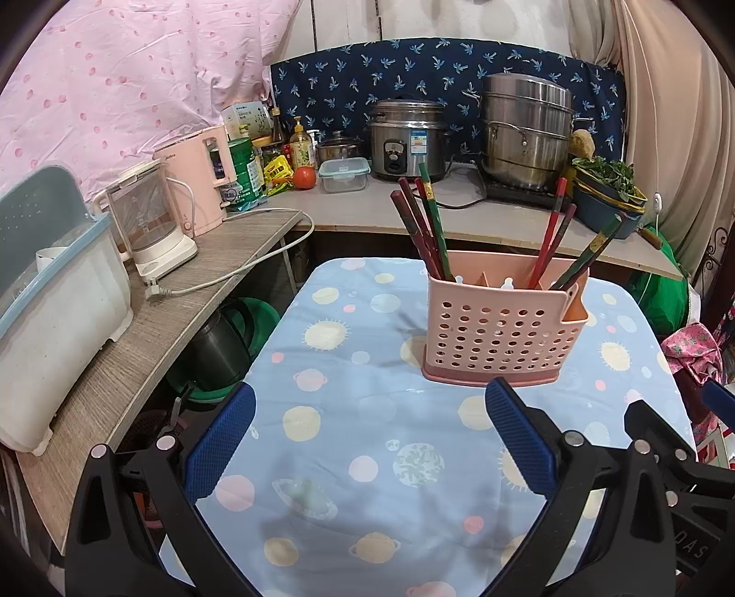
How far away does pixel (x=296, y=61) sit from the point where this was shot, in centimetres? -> roughly 82.6 cm
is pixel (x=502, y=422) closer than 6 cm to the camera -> no
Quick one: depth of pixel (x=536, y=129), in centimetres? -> roughly 52.7 cm
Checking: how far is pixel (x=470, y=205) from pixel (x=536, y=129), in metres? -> roughly 0.288 m
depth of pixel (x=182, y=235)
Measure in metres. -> roughly 0.524 m
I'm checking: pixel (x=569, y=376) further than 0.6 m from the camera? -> no
